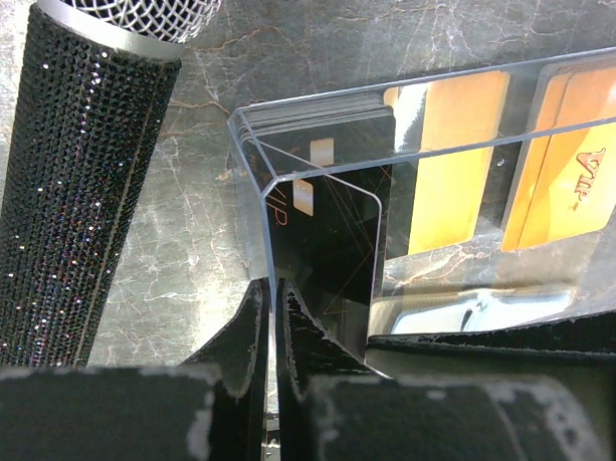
With y pointing up, when moving the mouse from the black glitter-covered microphone at (106, 38) to the gold card at (576, 162), is the vertical offset positive or negative?
[A] positive
[B] negative
=> [B] negative
Is the gold card at (576, 162) lost if only the left half of the frame is kept?
[A] yes
[B] no
=> [A] yes
Sliding the black glitter-covered microphone at (106, 38) straight sideways out of the frame, which way is the shorter trip, left or right?
[A] left
[B] right
=> [A] left
If the black glitter-covered microphone at (106, 38) and the gold card at (576, 162) were slid sideways until both sat on one line of sight from the camera, which would block the view of the other, the gold card at (576, 162) or the black glitter-covered microphone at (106, 38)?
[A] the gold card
[B] the black glitter-covered microphone
=> [B] the black glitter-covered microphone
With pixel x growing to the right, is the x of the gold card at (576, 162) minus the x of the black glitter-covered microphone at (106, 38) positive or negative?
[A] positive
[B] negative
=> [A] positive
